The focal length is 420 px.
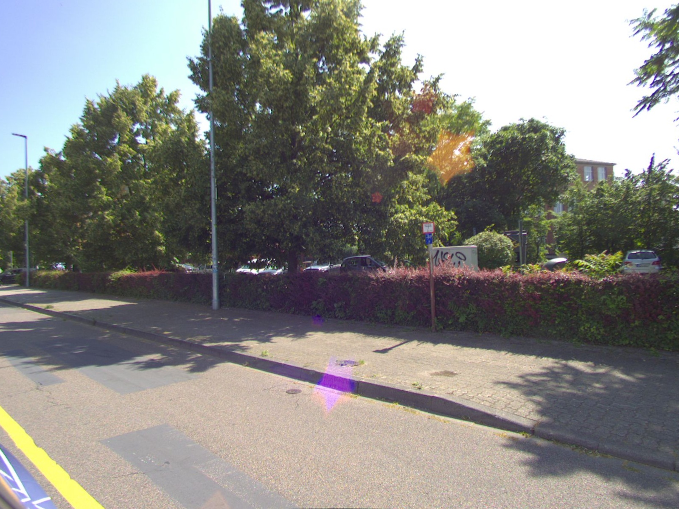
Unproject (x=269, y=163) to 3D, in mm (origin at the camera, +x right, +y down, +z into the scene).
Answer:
(-1808, -2290, 10973)

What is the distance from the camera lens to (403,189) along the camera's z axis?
504 inches

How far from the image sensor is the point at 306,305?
1029 cm

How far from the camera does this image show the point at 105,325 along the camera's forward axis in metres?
10.7

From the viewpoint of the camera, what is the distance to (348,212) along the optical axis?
11.0 metres

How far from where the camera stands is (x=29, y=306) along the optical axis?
1652 cm

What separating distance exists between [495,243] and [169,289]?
11222 millimetres

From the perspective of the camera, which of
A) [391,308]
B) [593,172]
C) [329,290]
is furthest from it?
[593,172]

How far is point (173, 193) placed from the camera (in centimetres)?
1393

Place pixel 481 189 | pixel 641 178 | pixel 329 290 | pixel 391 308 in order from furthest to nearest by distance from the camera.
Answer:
pixel 641 178 > pixel 481 189 > pixel 329 290 > pixel 391 308

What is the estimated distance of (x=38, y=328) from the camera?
11.0m

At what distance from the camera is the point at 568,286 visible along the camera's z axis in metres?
6.55

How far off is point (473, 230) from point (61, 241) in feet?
90.5

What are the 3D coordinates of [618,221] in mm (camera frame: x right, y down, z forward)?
(17437, -1987, 26269)

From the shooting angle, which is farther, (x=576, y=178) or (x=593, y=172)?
(x=593, y=172)

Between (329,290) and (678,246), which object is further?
(678,246)

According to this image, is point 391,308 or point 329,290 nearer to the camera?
point 391,308

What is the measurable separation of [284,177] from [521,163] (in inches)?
521

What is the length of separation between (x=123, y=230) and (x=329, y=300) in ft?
56.1

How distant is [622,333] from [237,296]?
30.4 ft

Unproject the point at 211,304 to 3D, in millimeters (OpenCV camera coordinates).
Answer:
(-3926, 1504, 13028)

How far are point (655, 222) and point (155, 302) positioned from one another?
29494 mm

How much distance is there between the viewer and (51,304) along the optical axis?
1690 cm
